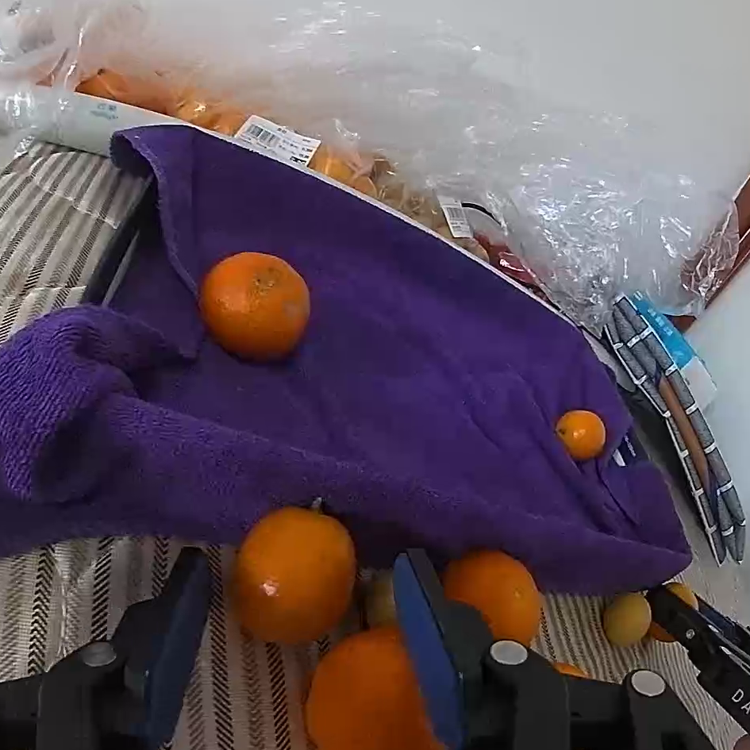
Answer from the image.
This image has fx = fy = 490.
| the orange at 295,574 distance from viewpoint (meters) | 0.11 |
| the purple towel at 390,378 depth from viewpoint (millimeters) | 218 |
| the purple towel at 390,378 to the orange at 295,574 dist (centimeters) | 13 |
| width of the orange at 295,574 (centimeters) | 3 |
